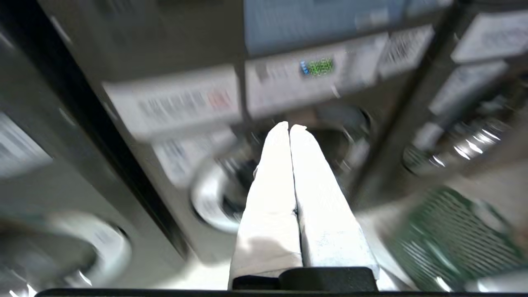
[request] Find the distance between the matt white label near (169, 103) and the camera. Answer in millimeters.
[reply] About 427 mm.
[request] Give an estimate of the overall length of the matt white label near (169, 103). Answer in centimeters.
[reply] It measures roughly 19.1 cm.
